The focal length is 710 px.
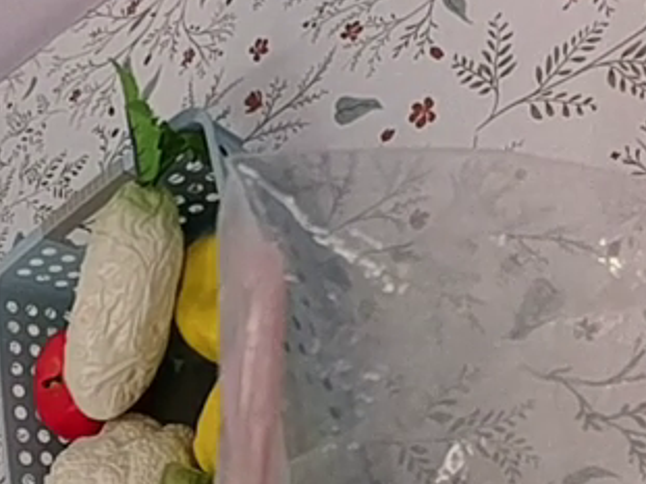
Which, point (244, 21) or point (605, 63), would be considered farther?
point (244, 21)

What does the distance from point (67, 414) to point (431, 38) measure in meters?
0.301

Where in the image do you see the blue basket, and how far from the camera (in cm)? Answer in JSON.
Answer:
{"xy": [23, 343], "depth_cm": 43.5}

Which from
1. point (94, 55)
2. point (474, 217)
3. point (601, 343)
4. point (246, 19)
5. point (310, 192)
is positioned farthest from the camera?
point (94, 55)

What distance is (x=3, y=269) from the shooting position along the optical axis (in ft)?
1.435

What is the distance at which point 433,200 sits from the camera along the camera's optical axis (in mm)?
358

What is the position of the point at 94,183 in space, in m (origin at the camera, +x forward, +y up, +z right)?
(0.395, 0.035, -0.131)

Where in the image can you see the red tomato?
(59, 389)

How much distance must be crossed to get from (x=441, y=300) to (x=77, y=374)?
0.188 metres

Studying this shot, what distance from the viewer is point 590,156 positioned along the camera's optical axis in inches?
12.57

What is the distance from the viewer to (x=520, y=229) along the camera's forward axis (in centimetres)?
32.8

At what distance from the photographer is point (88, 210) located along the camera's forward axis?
1.322 ft

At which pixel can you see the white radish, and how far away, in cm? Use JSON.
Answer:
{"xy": [121, 302], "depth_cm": 33.3}

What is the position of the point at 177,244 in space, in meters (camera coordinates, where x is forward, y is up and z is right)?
(0.348, -0.001, -0.072)

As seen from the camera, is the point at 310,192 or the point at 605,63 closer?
the point at 605,63

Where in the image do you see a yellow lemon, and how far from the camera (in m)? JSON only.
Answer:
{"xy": [196, 291], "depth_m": 0.358}

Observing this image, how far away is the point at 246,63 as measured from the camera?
1.545 feet

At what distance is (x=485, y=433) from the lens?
0.311m

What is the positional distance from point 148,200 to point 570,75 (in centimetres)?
22.0

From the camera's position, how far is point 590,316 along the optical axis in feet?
0.983

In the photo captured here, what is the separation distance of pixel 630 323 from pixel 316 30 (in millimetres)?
264
